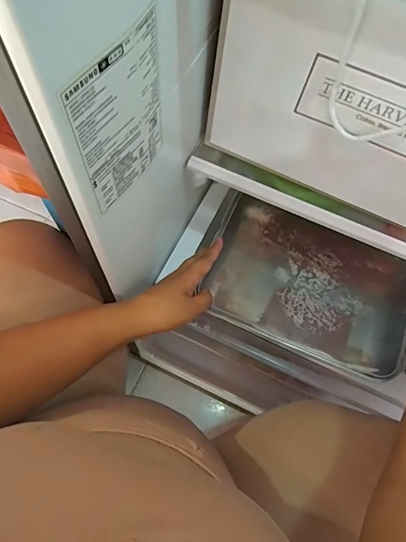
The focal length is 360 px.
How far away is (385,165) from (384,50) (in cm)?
10.3

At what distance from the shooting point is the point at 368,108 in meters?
0.297

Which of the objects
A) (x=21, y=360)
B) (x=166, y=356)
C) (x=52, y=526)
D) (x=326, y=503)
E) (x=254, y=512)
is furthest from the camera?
(x=166, y=356)

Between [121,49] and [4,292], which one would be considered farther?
[4,292]

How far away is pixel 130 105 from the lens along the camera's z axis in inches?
8.88

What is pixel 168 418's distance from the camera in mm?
372

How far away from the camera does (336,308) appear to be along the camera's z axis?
441 mm

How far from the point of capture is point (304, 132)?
0.332 m

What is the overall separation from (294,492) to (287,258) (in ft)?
0.861

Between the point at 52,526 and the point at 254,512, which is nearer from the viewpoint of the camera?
the point at 52,526

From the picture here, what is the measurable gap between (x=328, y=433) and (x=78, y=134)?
1.260 ft

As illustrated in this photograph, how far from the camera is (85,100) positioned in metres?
0.190

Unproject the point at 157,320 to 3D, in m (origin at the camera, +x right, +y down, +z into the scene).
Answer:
(-0.047, 0.052, 0.369)

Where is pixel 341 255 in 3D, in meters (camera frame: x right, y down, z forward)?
(0.179, -0.019, 0.487)

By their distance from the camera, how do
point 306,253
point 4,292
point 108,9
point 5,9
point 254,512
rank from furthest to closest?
point 306,253 > point 4,292 > point 254,512 > point 108,9 > point 5,9

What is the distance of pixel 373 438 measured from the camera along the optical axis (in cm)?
39.1

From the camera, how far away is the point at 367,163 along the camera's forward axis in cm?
34.7

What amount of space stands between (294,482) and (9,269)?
0.388m

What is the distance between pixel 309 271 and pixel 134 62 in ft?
1.070

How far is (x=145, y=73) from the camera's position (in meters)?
0.222

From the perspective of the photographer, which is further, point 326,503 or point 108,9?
point 326,503

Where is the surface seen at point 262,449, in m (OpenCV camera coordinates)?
(0.070, 0.211, 0.421)

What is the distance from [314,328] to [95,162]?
310 millimetres
